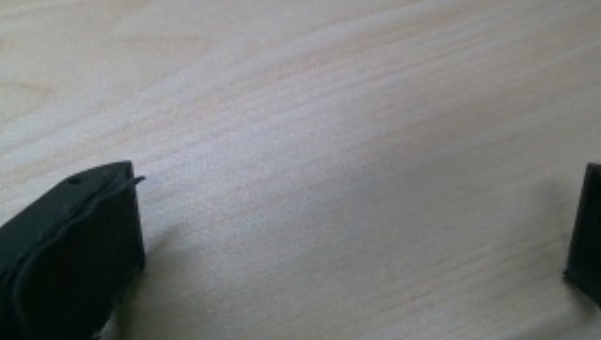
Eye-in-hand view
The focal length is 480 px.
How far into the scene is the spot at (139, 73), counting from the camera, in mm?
121 millimeters.
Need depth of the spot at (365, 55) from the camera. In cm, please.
12.1 centimeters.
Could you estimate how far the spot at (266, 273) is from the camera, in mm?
98 millimeters.
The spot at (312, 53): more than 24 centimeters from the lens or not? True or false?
False.
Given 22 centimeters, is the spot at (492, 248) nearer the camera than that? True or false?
True.
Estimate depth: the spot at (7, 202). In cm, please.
10.6 centimeters.
